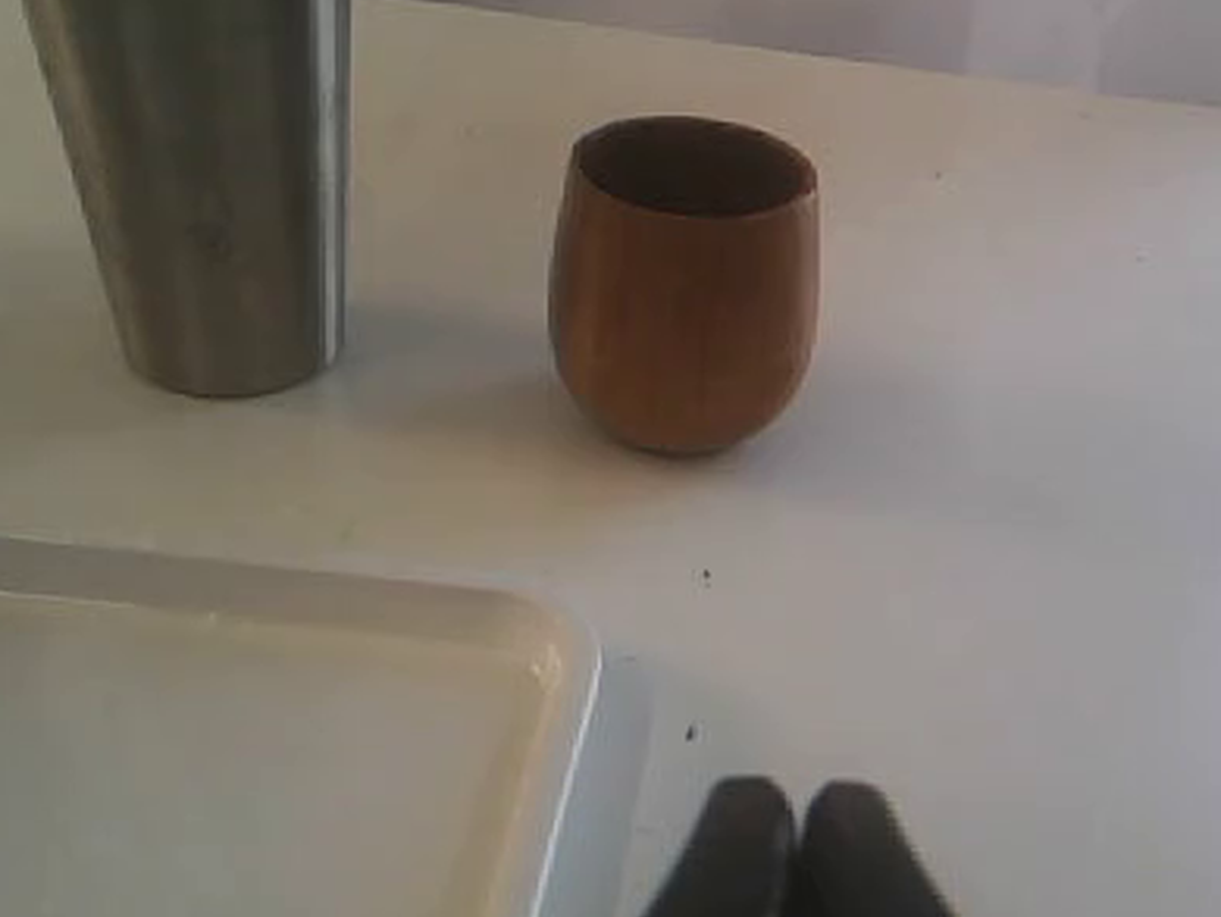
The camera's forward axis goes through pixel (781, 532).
Find the wooden cup in the camera frame (x right, y down, z forward) and report its coordinates in centimetres. -> -2.5, -6.3, 39.4
